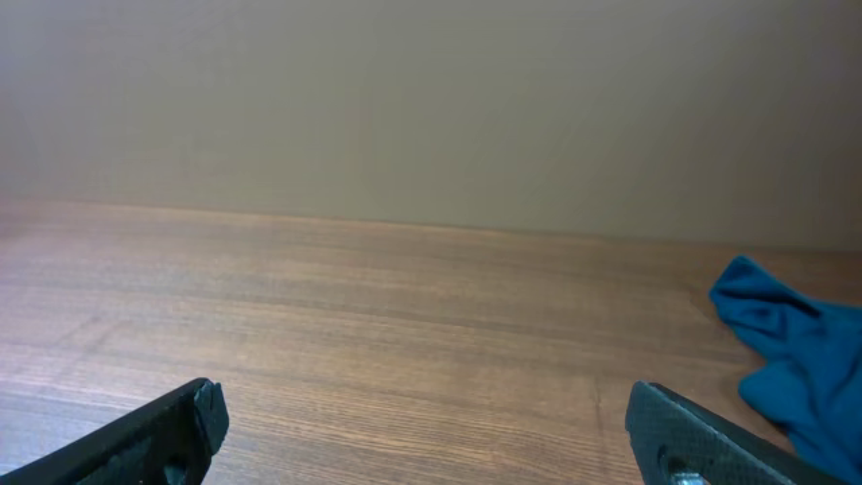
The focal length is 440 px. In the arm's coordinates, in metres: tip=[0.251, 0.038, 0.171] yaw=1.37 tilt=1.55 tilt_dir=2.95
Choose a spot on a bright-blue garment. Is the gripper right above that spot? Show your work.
Bright-blue garment: at (803, 330)
Where the gripper would land: below the image
Error right in the image ≈ 0.318 m
Error up in the image ≈ 0.232 m
Image right, in the arm's axes = (cos(yaw), sin(yaw)) = (cos(1.37), sin(1.37)) = (0.199, 0.980)
Image up, in the arm's axes = (-sin(yaw), cos(yaw)) = (-0.980, 0.199)
Move = error right × image right + error up × image up = 0.318 × (0.199, 0.980) + 0.232 × (-0.980, 0.199) = (-0.164, 0.358) m
New position = tip + move = (0.251, 0.038) + (-0.164, 0.358) = (0.087, 0.396) m
Distance to move = √((-0.164)² + 0.358²) = 0.394 m
Lined up (within 0.02 m)? 0.394 ≥ 0.02, so no
